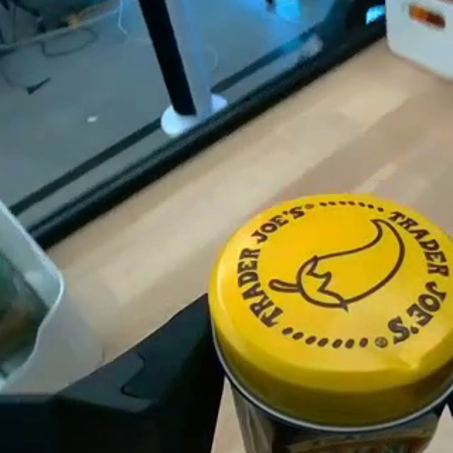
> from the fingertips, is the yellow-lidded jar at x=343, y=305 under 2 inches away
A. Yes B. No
A
